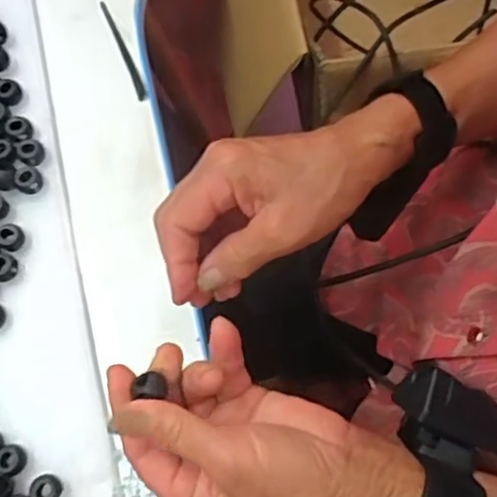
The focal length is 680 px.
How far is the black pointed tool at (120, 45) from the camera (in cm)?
49.3
